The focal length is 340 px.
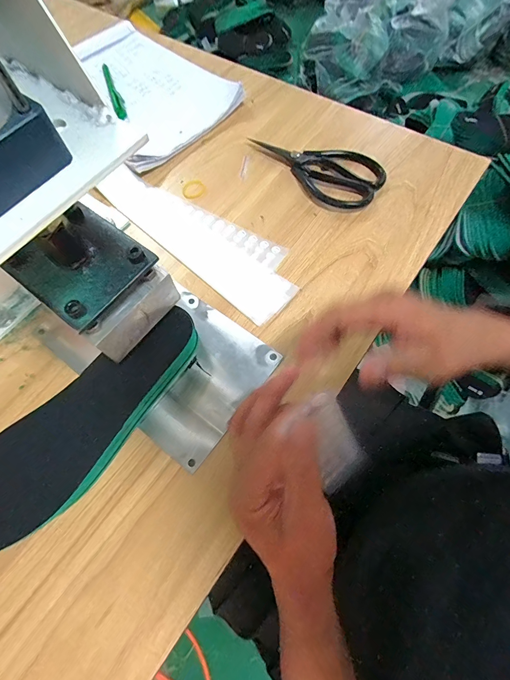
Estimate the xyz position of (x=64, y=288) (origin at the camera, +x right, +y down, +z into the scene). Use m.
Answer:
(-0.136, -0.037, 0.241)

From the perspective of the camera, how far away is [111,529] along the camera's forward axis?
0.965 feet

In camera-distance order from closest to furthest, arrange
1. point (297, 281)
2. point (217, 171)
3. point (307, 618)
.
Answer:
1. point (307, 618)
2. point (297, 281)
3. point (217, 171)

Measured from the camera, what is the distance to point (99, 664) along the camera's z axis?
0.259 metres

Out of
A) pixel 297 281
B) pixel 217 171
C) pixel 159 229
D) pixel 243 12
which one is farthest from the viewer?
pixel 243 12

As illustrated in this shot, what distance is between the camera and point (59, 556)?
29.0 centimetres

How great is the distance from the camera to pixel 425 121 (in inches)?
43.10

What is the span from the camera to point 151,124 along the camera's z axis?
491 millimetres

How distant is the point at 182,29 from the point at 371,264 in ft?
7.686

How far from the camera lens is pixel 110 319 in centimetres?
25.6

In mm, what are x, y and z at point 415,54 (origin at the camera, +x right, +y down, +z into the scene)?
(778, -1385, 1633)

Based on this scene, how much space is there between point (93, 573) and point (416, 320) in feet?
1.073

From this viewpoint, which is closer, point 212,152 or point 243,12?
point 212,152

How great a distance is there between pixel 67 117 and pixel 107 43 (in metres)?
0.580

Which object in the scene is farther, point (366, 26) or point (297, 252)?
point (366, 26)

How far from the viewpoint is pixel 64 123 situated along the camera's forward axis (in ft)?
0.631

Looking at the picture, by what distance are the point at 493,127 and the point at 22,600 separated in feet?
3.890

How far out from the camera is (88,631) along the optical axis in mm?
266

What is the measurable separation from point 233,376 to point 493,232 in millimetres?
660

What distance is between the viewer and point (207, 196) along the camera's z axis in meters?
0.446

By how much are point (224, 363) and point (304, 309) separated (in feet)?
0.342

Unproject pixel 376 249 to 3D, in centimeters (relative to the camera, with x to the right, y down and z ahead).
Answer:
(14.3, -10.6, 39.4)

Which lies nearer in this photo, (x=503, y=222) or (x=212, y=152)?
(x=212, y=152)
